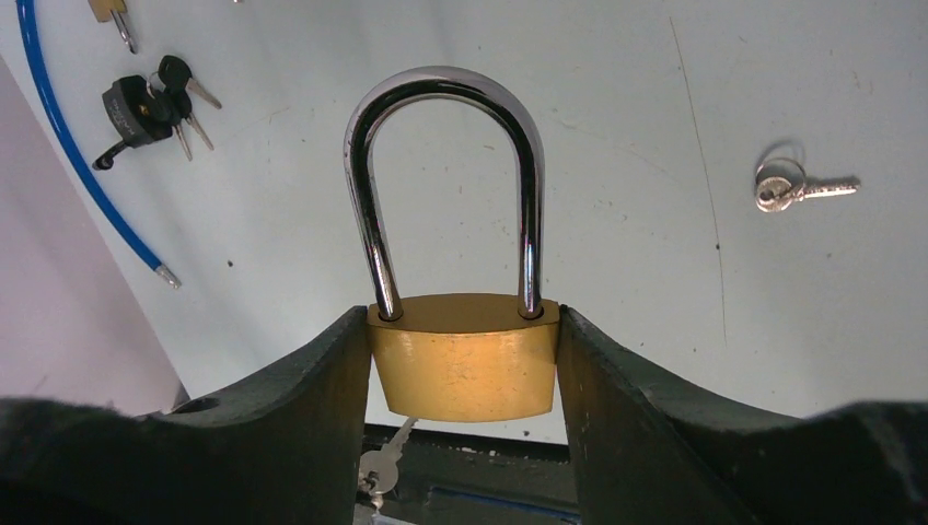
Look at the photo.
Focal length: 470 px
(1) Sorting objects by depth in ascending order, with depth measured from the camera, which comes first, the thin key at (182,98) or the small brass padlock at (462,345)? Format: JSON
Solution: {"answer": "the small brass padlock"}
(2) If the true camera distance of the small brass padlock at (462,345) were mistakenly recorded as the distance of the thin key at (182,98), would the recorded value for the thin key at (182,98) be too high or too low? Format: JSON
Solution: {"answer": "too low"}
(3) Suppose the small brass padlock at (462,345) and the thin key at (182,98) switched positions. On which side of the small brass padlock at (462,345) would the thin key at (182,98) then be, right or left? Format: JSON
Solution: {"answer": "right"}
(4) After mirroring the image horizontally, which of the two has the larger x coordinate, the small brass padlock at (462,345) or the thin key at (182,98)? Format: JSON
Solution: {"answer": "the thin key"}
